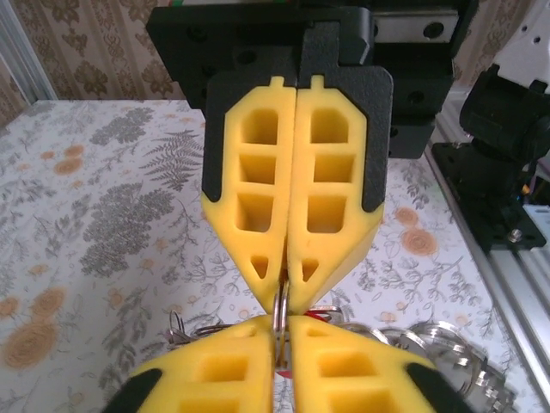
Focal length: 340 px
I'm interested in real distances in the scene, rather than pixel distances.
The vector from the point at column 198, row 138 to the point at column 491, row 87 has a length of 15.9 in.
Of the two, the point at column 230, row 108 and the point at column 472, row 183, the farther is the point at column 472, row 183.
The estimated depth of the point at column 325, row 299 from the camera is 12.9 in.
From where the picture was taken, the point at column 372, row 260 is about 14.2 in away.
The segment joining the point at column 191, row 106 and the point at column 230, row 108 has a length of 2.1 in.
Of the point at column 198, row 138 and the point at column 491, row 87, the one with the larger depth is the point at column 198, row 138.
